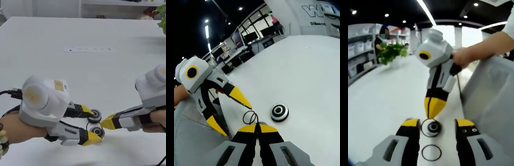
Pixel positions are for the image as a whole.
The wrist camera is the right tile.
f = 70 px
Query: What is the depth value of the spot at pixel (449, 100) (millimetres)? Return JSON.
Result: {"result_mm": 252}
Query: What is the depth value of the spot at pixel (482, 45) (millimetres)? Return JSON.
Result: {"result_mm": 164}
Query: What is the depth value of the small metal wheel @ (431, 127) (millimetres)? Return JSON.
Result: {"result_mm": 152}
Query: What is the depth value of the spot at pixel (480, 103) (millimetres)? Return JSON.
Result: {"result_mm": 185}
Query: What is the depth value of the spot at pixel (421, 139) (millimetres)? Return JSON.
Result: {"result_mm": 139}
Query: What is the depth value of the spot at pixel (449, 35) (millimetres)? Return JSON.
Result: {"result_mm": 3844}
